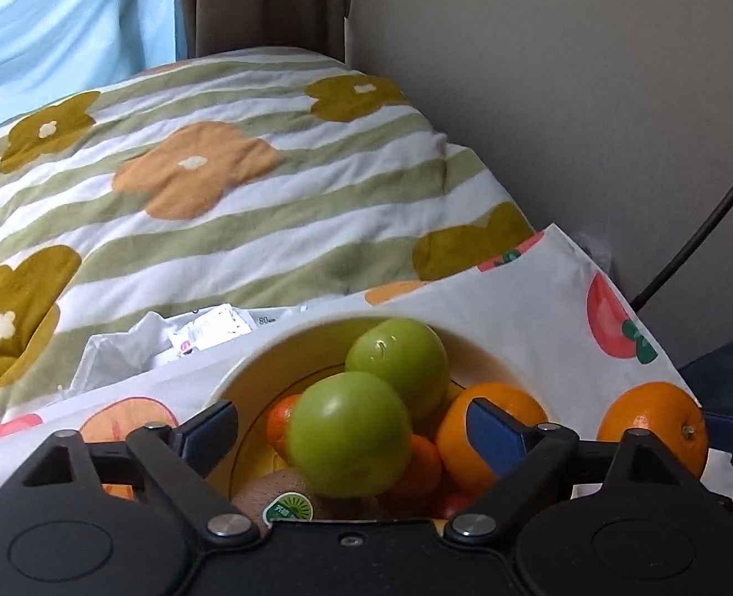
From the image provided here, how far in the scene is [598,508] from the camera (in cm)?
5.9

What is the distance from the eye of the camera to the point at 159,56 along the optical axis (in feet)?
3.446

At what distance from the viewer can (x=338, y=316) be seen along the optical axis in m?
0.228

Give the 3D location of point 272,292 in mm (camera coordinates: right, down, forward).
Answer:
(-113, -7, 492)

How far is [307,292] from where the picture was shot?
0.489 meters

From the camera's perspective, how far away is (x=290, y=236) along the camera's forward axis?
0.555 m

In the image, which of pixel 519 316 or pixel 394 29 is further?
pixel 394 29

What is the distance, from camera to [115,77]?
39.69 inches

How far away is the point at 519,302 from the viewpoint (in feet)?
0.970

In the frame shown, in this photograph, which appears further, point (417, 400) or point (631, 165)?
point (631, 165)

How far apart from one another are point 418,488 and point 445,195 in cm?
53.3

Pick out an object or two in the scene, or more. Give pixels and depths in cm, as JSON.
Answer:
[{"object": "green fruit", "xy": [349, 433], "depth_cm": 14.8}, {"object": "bowl", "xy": [271, 353], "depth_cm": 21.0}]

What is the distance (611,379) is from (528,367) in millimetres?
70

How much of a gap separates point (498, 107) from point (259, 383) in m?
0.827

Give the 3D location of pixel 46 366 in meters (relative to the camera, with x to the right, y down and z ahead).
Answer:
(-0.368, 0.076, 0.369)

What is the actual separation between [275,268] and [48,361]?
31.1 cm

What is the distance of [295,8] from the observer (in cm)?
104.3

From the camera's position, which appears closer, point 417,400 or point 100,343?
point 417,400
